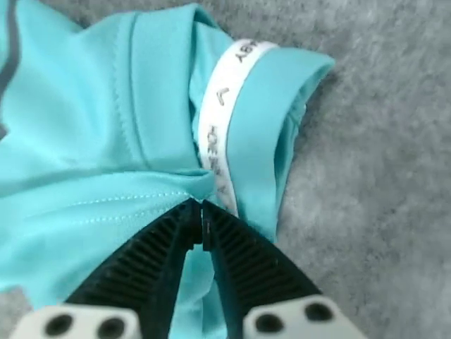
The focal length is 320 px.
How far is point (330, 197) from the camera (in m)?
0.153
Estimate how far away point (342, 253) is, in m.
0.166
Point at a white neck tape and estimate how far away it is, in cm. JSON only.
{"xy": [222, 120], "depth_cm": 12.5}
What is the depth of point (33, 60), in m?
0.127
